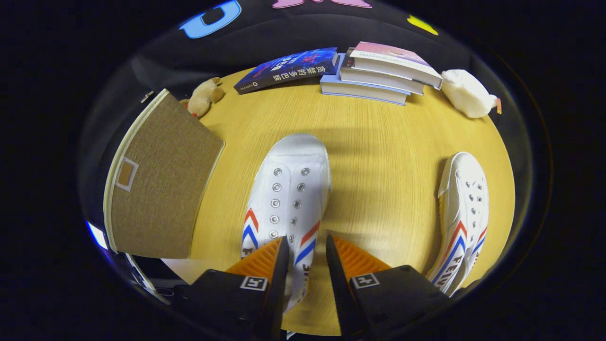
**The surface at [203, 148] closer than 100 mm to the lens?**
no

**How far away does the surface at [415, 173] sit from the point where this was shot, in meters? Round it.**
About 0.17 m.

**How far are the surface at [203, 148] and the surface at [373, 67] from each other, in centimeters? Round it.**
The distance is about 33 cm.

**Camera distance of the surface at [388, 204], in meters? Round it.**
Maybe 0.16 m.

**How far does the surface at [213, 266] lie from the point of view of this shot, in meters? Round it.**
0.17 m from the camera.

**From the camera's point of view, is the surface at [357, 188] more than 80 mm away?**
yes

